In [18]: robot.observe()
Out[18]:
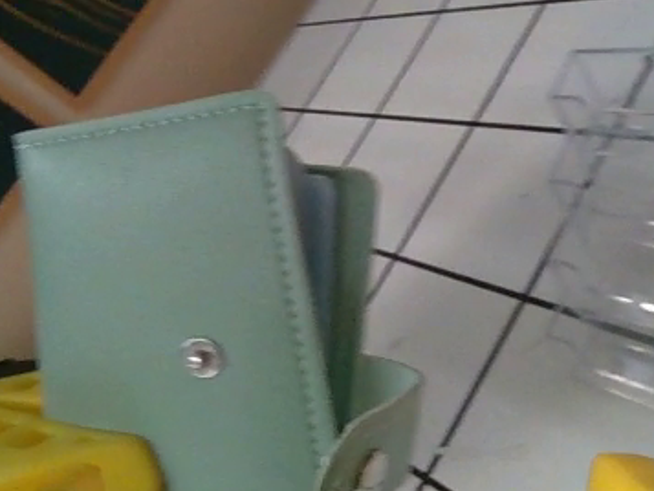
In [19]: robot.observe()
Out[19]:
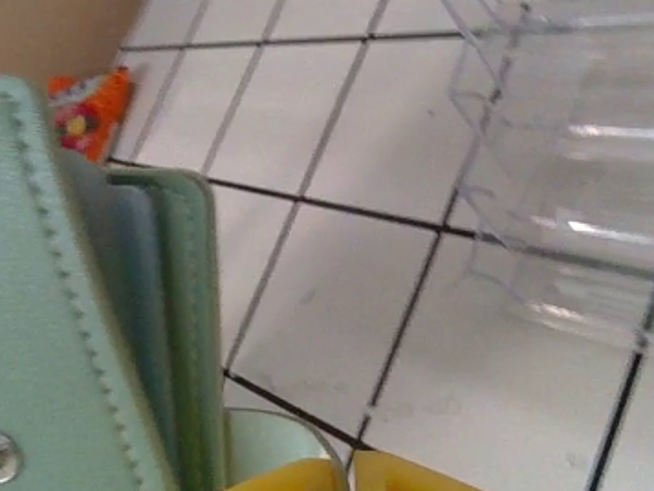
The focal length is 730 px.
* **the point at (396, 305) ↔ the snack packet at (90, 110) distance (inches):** 13.2
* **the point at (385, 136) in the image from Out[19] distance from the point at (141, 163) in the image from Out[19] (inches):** 9.0
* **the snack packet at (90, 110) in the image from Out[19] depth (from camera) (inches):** 21.6
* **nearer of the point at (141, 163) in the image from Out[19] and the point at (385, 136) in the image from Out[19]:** point at (385, 136) in the image from Out[19]
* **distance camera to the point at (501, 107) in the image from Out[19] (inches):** 12.7
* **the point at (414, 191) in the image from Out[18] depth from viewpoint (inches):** 18.1
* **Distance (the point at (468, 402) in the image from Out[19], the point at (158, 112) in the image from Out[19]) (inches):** 14.0
